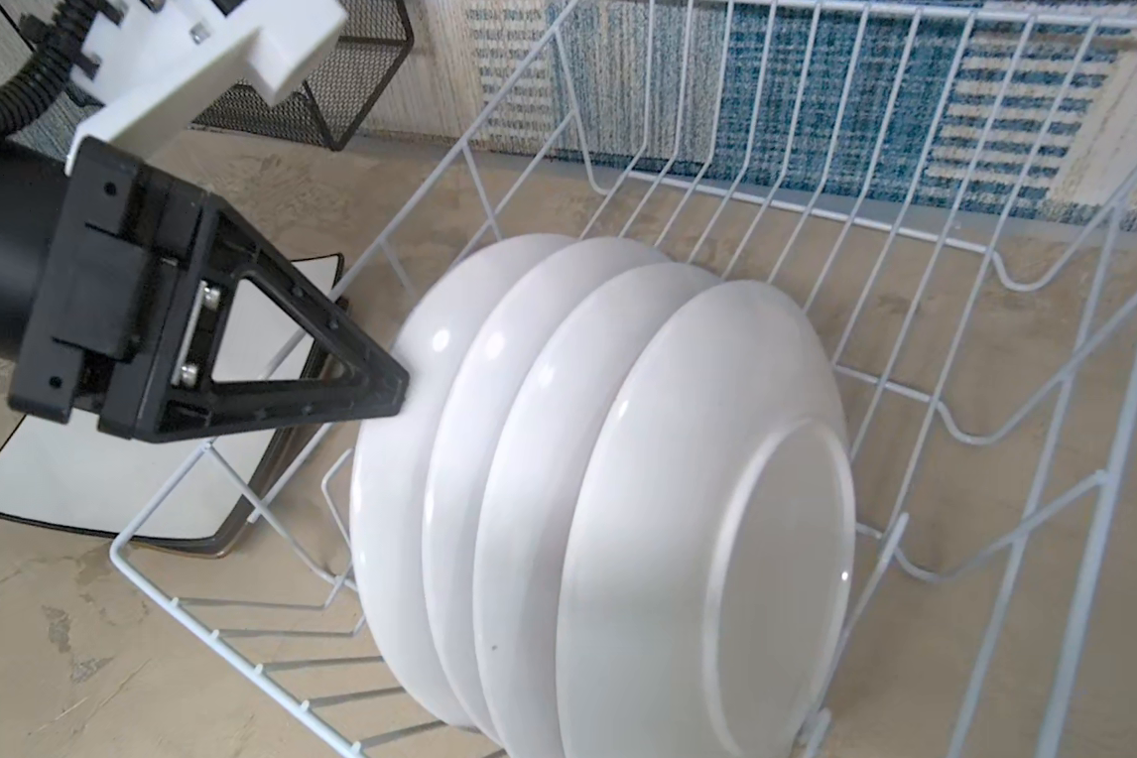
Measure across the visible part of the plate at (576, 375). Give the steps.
True span ≈ 15.0 cm
Edge pixels: (504, 746), (630, 271)
Span in the image = sqrt((630 - 504)^2 + (746 - 271)^2) = 491 px
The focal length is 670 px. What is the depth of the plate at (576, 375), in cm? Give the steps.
Depth = focal length * true span / span in the image = 670 * 15.0 / 491 = 20.5 cm
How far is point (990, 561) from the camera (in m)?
0.320
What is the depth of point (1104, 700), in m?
0.283
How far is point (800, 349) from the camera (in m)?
0.241
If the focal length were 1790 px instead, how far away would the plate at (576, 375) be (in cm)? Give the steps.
Depth = focal length * true span / span in the image = 1790 * 15.0 / 491 = 54.7 cm
